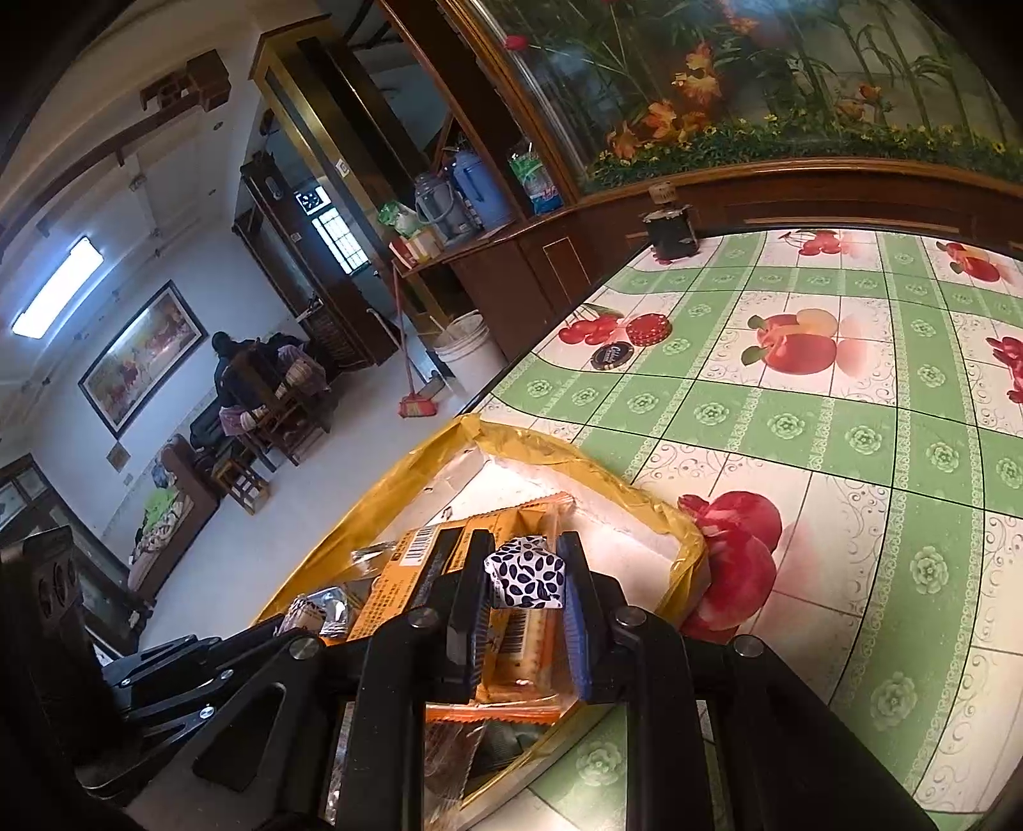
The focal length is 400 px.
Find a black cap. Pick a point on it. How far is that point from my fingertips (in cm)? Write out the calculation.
Where the fingertips would meet: pixel (525, 549), depth ≈ 12.9 cm
Black cap: pixel (608, 355), depth ≈ 32.0 cm
Ahead = object depth - fingertip depth = 32.0 - 12.9 = 19.1 cm
Right of the fingertips ≈ 7.1 cm
Down from the fingertips ≈ -10.7 cm
Distance = √(ahead² + right² + down²) = √(19.1² + 7.1² + (-10.7)²) = 23.0 cm
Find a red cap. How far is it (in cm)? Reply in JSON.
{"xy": [646, 329], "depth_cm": 31.2}
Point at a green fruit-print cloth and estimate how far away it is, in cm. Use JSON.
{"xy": [798, 416], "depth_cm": 18.5}
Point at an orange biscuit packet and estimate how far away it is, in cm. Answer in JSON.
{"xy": [409, 565], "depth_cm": 17.5}
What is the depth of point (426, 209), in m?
1.382
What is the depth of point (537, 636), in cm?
14.2
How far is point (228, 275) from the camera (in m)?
3.503
